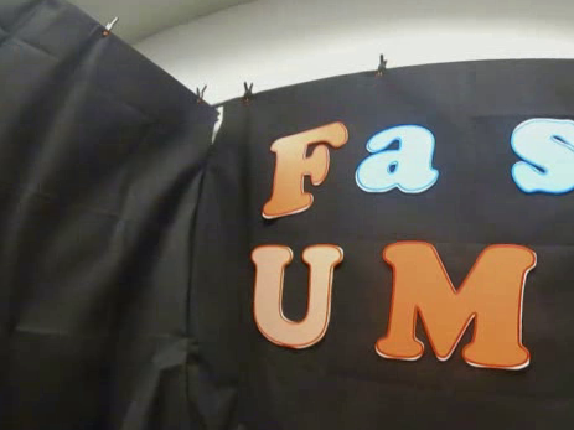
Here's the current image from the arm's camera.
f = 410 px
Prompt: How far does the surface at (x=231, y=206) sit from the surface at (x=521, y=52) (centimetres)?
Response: about 127.8 centimetres

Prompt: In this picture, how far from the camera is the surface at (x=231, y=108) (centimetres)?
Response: about 175.6 centimetres

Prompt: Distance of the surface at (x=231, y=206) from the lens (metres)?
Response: about 1.471 metres

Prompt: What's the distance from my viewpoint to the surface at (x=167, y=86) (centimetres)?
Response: about 155.4 centimetres

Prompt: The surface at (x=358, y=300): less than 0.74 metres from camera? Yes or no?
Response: no

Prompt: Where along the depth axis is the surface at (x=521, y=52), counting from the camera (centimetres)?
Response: about 128.9 centimetres

